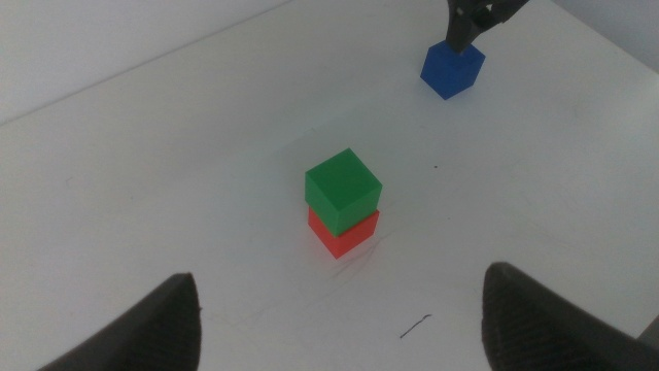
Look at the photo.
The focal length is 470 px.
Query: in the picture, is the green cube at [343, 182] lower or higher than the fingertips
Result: higher
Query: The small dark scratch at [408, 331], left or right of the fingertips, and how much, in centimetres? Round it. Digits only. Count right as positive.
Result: 7
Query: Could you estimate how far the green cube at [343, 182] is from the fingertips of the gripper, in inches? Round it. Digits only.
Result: 11
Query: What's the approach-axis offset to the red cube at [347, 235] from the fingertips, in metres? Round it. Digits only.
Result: 0.30
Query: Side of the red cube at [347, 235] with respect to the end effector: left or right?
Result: right
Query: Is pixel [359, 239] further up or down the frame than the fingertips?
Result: up
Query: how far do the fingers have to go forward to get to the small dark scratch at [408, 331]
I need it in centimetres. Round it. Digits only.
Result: 27
